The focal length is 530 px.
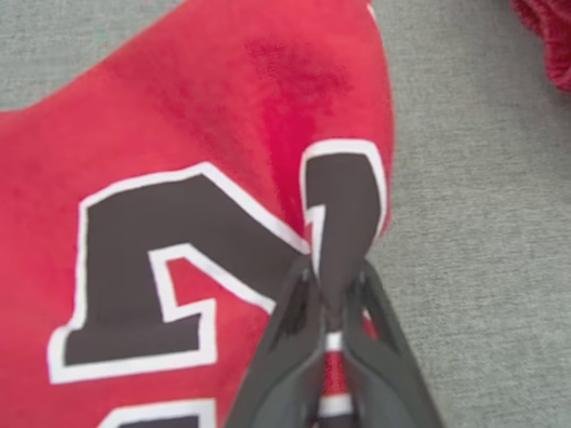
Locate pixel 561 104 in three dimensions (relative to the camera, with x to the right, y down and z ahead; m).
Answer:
(0.102, -0.040, 0.192)

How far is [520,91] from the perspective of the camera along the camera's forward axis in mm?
195

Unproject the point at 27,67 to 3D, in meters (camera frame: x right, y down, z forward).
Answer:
(-0.098, -0.056, 0.210)

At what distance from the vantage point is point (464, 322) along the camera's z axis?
15.7 centimetres

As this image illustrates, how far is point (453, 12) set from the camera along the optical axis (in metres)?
0.21

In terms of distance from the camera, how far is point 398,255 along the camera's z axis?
0.549 ft

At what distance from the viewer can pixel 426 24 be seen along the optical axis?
213mm

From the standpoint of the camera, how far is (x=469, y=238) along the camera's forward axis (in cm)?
16.9

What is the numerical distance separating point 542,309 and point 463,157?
0.06m

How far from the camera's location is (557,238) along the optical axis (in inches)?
6.59

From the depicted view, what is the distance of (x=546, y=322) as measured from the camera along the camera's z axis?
15.6 cm

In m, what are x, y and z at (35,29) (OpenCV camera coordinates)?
(-0.100, -0.074, 0.220)

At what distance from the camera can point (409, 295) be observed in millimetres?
161
